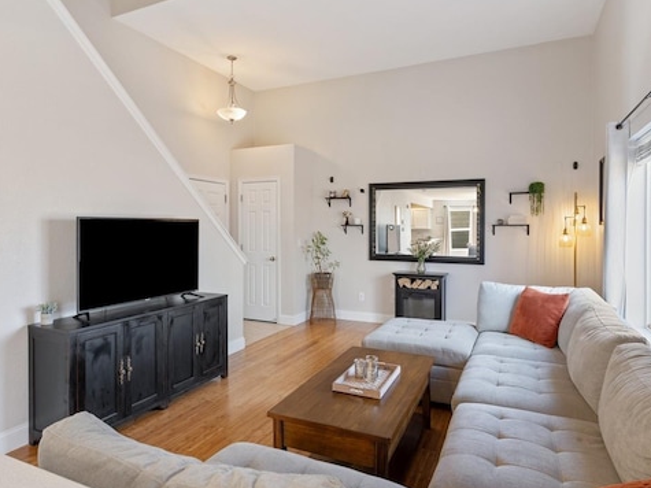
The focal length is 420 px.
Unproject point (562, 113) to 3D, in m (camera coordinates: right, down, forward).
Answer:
(2.72, -1.51, 4.79)

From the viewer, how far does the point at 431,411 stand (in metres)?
3.01

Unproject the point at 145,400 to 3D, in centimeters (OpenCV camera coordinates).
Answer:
(-129, 112, 299)

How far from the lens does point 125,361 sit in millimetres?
2852

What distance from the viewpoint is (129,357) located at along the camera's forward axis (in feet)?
9.46

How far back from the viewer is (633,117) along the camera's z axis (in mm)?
2831

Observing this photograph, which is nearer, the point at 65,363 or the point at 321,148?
the point at 65,363

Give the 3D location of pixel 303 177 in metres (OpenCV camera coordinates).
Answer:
(-0.32, -0.96, 5.97)

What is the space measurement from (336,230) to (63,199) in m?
3.77

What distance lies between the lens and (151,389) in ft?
9.97

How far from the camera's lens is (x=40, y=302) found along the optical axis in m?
2.77

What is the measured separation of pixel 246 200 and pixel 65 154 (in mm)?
3204

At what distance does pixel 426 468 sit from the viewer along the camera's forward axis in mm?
2345

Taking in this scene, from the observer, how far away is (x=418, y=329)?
3608 mm

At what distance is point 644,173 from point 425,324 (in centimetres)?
202

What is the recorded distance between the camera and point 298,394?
7.61 feet

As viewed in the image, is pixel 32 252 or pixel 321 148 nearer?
pixel 32 252

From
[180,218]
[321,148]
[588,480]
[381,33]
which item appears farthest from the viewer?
[321,148]

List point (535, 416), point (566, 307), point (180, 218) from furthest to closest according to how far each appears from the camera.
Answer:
point (180, 218)
point (566, 307)
point (535, 416)

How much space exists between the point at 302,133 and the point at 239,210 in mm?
1482

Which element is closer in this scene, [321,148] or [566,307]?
[566,307]

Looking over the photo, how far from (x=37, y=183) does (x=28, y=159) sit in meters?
0.16

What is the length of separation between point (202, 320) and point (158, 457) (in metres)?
2.65
